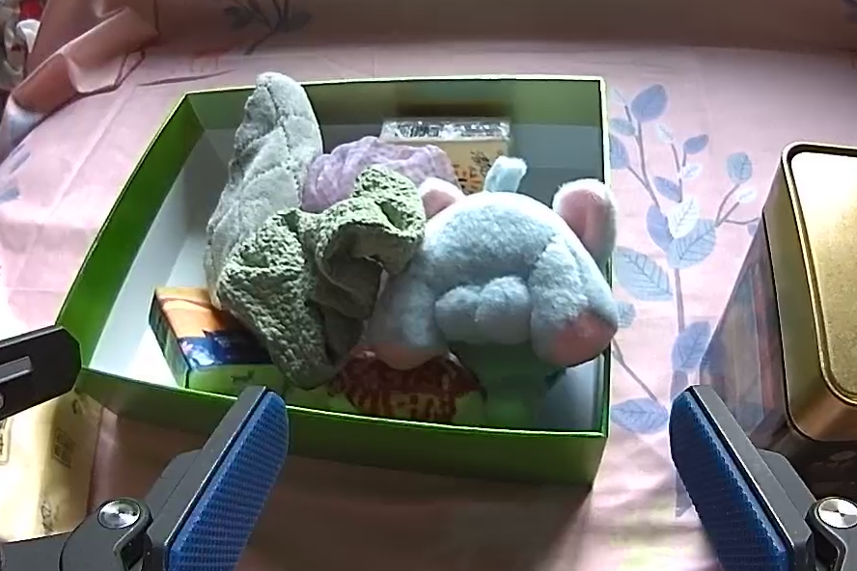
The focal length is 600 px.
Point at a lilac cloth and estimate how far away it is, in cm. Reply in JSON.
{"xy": [332, 172], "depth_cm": 29.5}
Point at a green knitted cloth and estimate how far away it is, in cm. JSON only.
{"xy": [300, 281], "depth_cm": 23.4}
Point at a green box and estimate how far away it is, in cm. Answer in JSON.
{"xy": [150, 241], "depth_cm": 33.2}
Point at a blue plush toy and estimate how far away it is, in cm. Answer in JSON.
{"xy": [504, 267], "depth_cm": 21.7}
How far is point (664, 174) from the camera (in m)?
0.369
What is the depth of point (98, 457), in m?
0.275
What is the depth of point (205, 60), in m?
0.510
